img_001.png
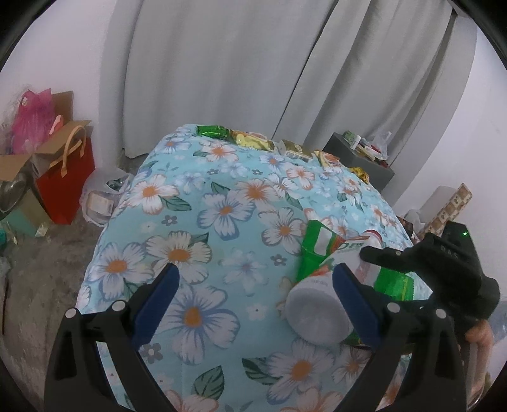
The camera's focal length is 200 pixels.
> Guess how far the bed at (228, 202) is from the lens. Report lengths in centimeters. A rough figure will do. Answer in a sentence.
The estimated depth of the bed at (228, 202) from the camera is 25 cm.
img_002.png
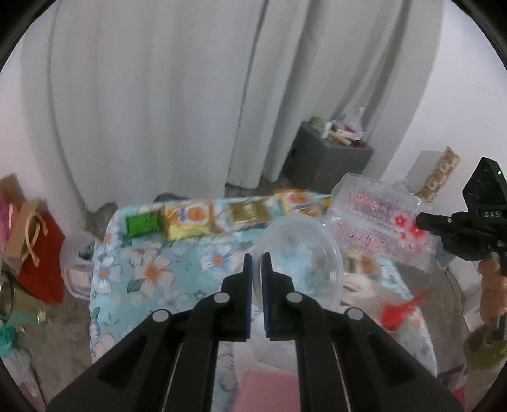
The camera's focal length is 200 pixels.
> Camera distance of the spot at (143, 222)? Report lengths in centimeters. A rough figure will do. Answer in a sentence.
The range from the camera to the spot at (143, 222) is 31 cm.
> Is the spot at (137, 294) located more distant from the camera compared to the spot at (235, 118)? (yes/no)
no
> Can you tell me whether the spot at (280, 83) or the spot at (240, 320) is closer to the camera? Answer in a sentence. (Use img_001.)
Checking the spot at (280, 83) against the spot at (240, 320), the one with less depth is the spot at (240, 320).
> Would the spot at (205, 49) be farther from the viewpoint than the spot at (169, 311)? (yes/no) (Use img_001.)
yes
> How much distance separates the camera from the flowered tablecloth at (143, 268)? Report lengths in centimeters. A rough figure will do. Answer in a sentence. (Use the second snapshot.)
Along the camera's viewing axis, the flowered tablecloth at (143, 268) is 25 cm out.
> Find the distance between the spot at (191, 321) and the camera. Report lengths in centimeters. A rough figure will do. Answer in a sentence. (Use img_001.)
The range from the camera to the spot at (191, 321) is 14 cm.
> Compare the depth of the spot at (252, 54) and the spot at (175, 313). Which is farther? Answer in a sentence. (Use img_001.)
Of the spot at (252, 54) and the spot at (175, 313), the more remote from the camera is the spot at (252, 54).
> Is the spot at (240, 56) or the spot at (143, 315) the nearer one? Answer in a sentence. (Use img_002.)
Depth-wise, of the spot at (240, 56) and the spot at (143, 315), the nearer is the spot at (143, 315).
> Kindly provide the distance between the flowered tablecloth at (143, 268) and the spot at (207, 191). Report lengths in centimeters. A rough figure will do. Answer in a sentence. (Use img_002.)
The Euclidean distance from the flowered tablecloth at (143, 268) to the spot at (207, 191) measures 90 cm.
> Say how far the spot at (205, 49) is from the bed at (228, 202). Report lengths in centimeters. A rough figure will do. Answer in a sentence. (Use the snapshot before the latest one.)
A string stretched from the spot at (205, 49) to the bed at (228, 202) would measure 91 cm.
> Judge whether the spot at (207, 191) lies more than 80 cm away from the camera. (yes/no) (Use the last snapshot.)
yes
